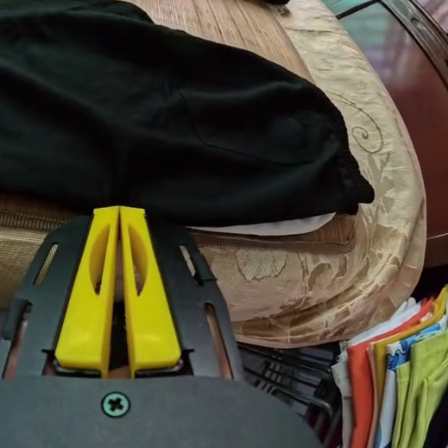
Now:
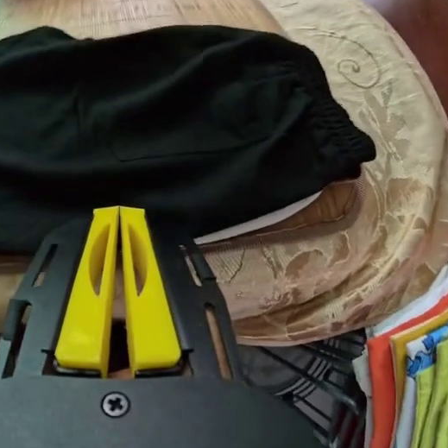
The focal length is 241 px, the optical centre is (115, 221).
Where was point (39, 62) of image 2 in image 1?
[129, 31]
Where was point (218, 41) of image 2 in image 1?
[284, 79]
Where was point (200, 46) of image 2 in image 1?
[271, 77]
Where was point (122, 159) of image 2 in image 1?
[206, 145]
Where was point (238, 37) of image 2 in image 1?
[296, 82]
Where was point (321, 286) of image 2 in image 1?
[321, 297]
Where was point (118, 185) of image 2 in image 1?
[203, 166]
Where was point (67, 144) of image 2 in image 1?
[153, 114]
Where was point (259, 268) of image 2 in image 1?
[292, 267]
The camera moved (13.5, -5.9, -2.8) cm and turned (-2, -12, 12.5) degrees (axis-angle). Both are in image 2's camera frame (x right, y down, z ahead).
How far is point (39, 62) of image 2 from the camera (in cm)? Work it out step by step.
Match in image 1: (129, 31)
Lens distortion: too large to triangulate
Depth by eye ~ 31.3 cm
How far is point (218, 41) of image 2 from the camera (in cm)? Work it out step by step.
Match in image 1: (284, 79)
Lens distortion: too large to triangulate
Depth by eye ~ 27.3 cm
